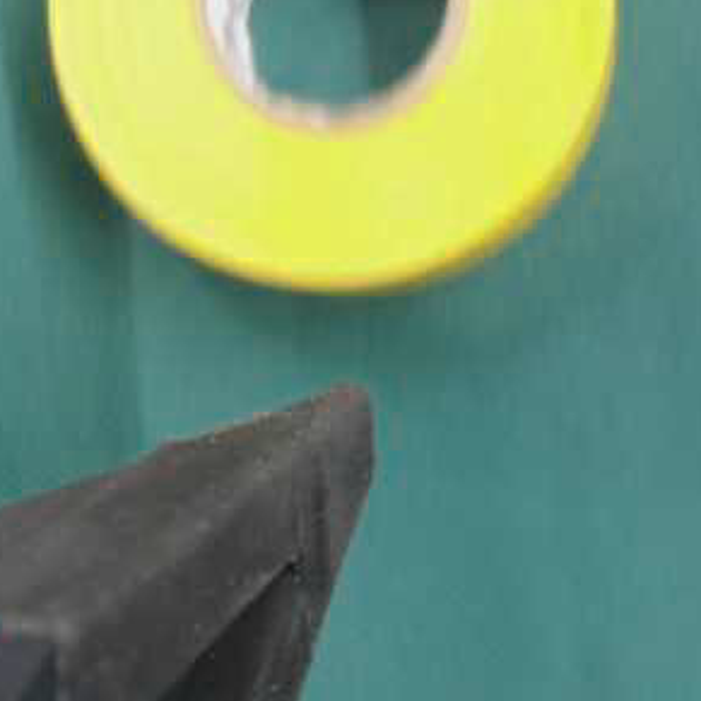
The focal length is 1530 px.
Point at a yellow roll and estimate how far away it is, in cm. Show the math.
Position in the image: (389, 191)
Edge pixels: (51, 43), (613, 43)
Size in pixels = 613 - 51 = 562 px
True size ~ 7.2 cm
Depth = focal length * true size / size in pixels = 1530 * 7.2 / 562 = 19.6 cm
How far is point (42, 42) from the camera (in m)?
0.217
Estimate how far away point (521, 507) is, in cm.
21.4
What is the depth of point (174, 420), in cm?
21.5
